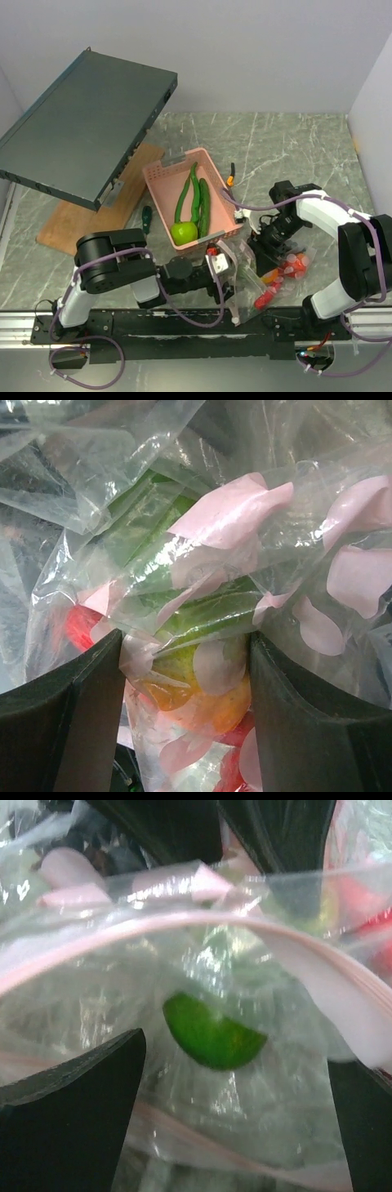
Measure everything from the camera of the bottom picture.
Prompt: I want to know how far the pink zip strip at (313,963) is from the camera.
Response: 9.7 cm

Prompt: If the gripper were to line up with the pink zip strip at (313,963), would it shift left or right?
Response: Right

